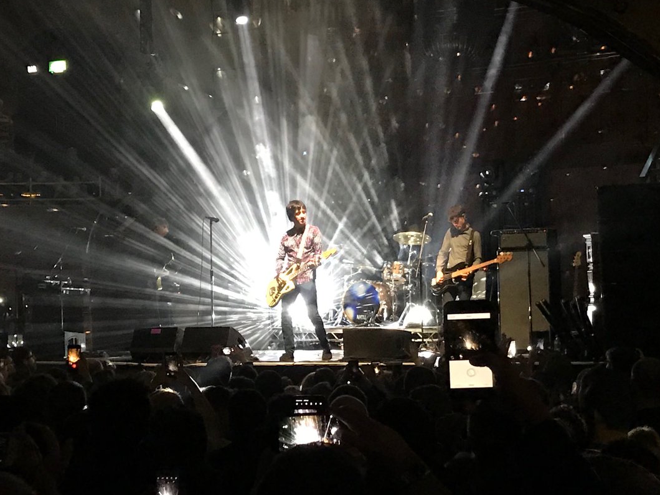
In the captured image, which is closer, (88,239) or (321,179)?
(88,239)

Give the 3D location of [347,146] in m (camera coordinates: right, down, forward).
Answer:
(0.40, -2.29, 17.51)

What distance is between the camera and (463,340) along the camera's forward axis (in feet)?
9.68

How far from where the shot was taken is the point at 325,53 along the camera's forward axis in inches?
658

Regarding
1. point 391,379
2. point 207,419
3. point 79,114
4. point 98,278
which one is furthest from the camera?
point 79,114

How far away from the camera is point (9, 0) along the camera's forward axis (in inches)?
597

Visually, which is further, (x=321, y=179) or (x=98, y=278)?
(x=321, y=179)

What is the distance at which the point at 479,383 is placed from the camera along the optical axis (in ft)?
9.30

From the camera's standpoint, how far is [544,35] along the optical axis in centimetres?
1532

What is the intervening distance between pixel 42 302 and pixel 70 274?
112 cm

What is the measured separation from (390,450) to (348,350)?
5769 millimetres

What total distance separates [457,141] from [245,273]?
5.43 metres

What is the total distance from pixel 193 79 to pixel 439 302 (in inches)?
284

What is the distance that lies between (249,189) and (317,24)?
386cm

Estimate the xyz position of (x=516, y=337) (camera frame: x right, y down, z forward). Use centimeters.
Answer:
(286, 138, 1186)

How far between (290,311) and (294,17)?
27.2 ft

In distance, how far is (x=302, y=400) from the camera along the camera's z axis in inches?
97.8

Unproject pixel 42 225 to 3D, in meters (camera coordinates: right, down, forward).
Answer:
(-5.79, -0.44, 15.48)

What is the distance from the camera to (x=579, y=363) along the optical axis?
6.90 m

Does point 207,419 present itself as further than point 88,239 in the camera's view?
No

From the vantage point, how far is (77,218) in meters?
15.4

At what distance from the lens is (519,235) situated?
12.1 metres

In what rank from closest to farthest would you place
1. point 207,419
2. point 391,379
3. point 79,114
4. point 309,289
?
point 207,419
point 391,379
point 309,289
point 79,114
